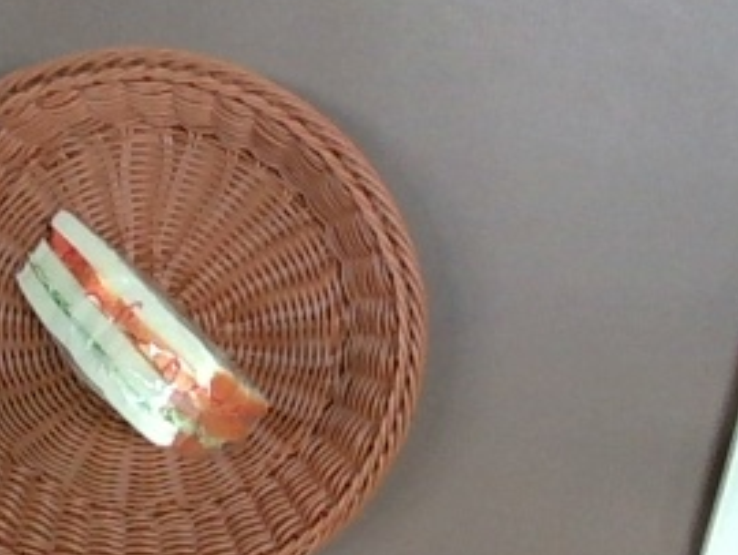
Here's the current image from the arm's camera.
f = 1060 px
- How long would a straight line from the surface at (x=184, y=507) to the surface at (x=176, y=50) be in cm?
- about 25 centimeters
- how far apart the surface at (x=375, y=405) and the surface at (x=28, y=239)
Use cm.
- about 21 centimeters
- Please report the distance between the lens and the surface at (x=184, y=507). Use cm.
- about 59 centimeters
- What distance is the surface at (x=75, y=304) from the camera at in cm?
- about 53 centimeters
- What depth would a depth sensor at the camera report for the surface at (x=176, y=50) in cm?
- about 56 centimeters
